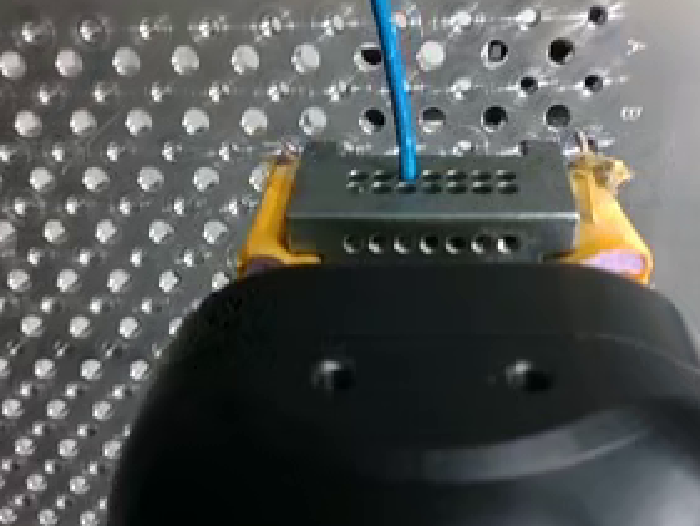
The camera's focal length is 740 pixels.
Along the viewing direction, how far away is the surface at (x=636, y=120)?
about 9.3 inches

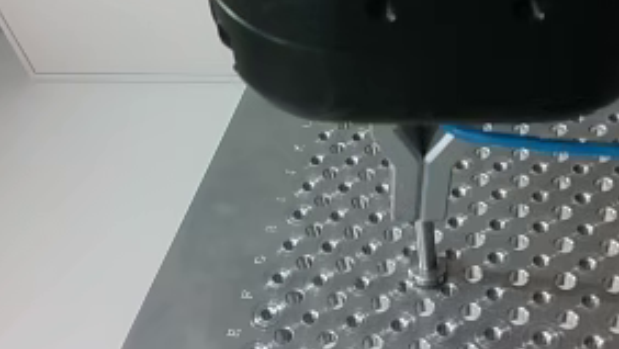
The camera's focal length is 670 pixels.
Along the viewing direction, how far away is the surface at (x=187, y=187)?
about 55.9 inches

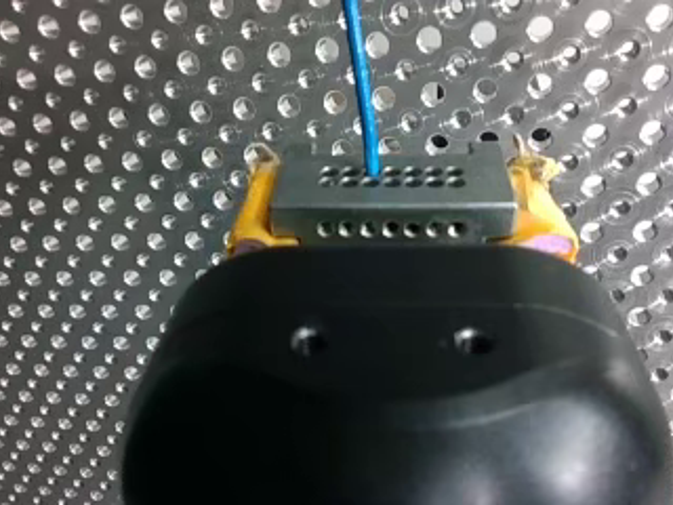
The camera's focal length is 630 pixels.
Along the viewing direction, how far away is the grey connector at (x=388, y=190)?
about 4.9 inches

